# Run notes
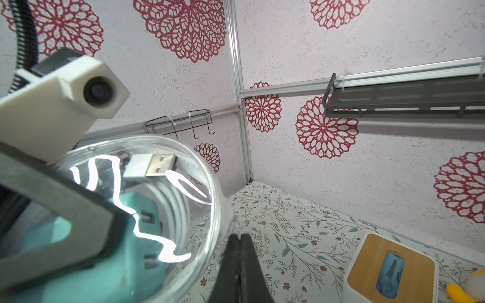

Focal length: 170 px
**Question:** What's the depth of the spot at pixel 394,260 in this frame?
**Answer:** Roughly 36.8cm

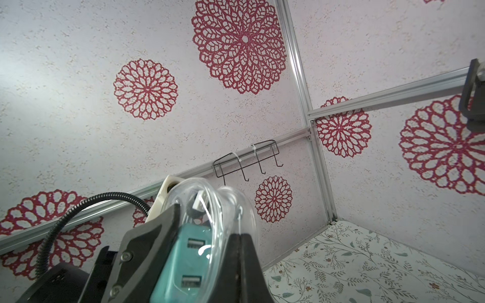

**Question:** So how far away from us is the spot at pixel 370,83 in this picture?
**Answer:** Roughly 48.5cm

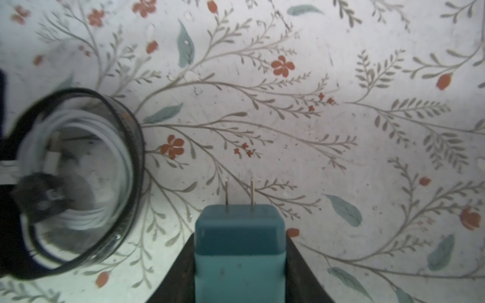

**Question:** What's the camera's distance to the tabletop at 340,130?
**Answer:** Roughly 11.0cm

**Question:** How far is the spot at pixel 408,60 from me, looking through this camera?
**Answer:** Roughly 11.2cm

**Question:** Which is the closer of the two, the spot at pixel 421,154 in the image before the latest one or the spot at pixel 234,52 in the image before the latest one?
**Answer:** The spot at pixel 421,154 in the image before the latest one

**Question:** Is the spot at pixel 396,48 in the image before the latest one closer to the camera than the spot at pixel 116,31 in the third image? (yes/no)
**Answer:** No

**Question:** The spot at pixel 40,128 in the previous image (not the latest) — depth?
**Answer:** Roughly 42.4cm

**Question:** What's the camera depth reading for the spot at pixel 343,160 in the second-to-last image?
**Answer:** Roughly 64.0cm

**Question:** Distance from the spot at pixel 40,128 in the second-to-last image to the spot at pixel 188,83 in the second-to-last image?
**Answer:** Roughly 38.8cm

